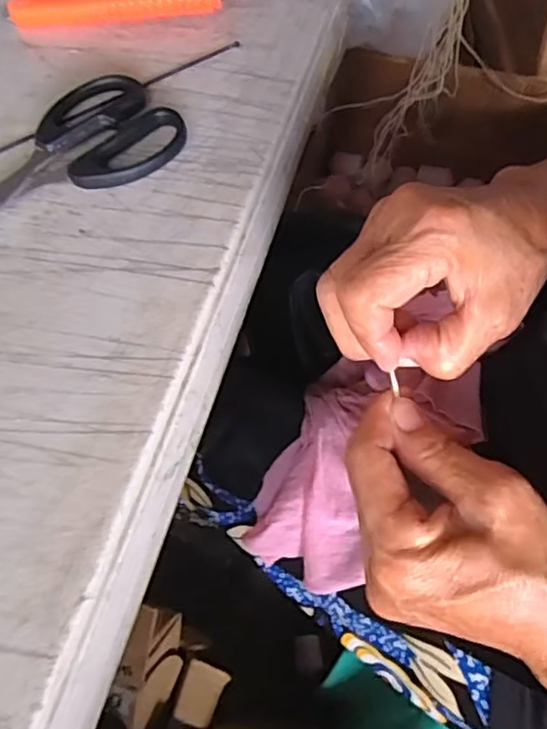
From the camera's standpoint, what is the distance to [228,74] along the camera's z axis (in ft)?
1.14

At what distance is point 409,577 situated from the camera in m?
0.22

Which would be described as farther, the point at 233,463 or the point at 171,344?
the point at 233,463

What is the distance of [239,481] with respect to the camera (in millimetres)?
383

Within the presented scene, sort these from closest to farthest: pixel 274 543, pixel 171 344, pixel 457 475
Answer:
pixel 457 475 < pixel 171 344 < pixel 274 543

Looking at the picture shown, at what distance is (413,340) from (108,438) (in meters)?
0.13

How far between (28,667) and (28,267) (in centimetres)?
16.3

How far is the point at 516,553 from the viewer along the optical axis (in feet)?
0.71

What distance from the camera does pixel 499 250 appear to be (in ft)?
0.77

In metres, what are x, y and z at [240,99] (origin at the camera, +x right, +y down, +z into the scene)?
(-0.017, -0.151, 0.337)

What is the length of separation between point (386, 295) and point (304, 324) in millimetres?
251

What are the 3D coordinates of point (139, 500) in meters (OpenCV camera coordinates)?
(-0.048, 0.048, 0.243)

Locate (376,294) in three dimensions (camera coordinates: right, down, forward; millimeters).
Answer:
(40, -28, 230)

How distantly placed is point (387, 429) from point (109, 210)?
0.17 m

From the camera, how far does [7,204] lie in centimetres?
30.3

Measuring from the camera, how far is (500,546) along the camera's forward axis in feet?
0.72

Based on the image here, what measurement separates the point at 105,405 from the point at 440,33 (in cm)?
59.4

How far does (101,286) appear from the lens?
11.12 inches

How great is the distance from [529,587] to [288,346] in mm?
284

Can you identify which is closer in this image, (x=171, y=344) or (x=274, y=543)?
(x=171, y=344)

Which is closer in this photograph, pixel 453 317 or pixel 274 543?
pixel 453 317

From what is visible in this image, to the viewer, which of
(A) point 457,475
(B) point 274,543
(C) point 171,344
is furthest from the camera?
(B) point 274,543

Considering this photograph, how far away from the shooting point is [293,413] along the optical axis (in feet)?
1.34
